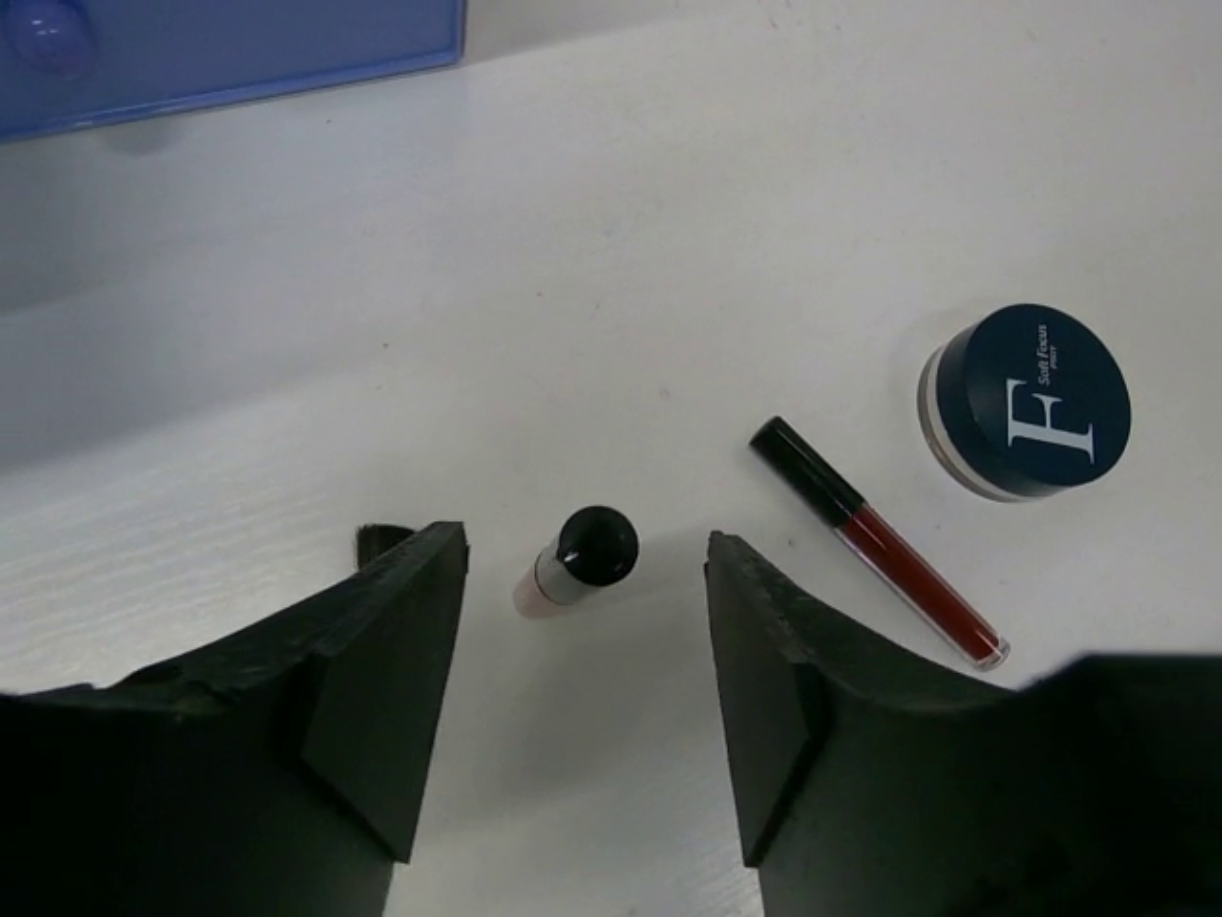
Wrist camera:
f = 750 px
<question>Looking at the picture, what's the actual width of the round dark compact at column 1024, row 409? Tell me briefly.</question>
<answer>68 millimeters or so.</answer>
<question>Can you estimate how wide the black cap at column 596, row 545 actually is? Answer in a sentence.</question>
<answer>I'd say 13 millimeters.</answer>
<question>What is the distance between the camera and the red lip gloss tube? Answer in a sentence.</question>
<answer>I'd estimate 233 millimeters.</answer>
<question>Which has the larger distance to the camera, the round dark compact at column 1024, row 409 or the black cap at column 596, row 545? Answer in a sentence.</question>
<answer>That's the round dark compact.</answer>
